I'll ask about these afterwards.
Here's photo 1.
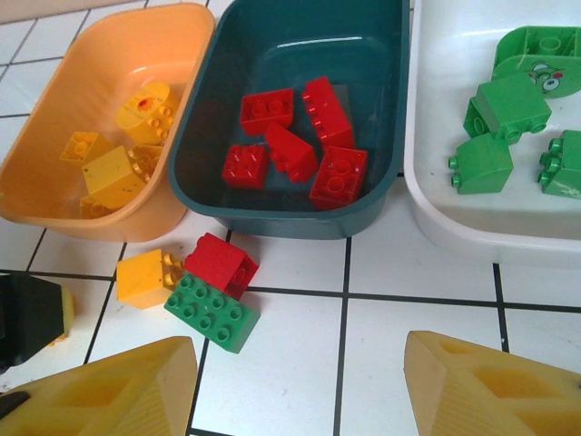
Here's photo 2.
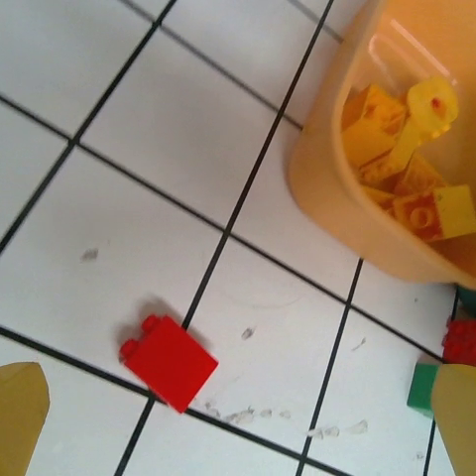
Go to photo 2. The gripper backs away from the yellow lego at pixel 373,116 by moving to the left.
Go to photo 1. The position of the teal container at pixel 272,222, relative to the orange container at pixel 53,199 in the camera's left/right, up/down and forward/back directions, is 215 millimetres right, 21 millimetres down and 103 millimetres back.
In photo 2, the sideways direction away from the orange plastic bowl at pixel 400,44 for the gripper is left.
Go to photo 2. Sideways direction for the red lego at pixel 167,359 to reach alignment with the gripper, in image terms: right.
